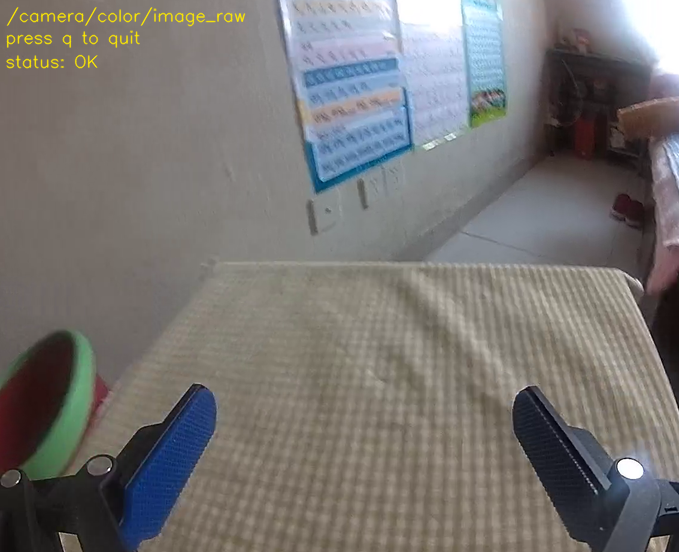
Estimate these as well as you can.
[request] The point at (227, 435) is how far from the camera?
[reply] Around 10.8 in.
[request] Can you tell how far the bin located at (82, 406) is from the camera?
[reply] Estimated at 11.3 in.
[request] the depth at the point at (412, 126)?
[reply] 39.9 in or so.
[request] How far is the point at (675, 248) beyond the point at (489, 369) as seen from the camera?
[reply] My estimate is 2.7 in.
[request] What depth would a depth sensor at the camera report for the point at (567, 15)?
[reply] The depth is 66.2 in.
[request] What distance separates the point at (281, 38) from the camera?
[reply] The camera is 25.0 in from the point at (281, 38).
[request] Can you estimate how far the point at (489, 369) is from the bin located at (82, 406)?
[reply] Best guess: 15.3 in.
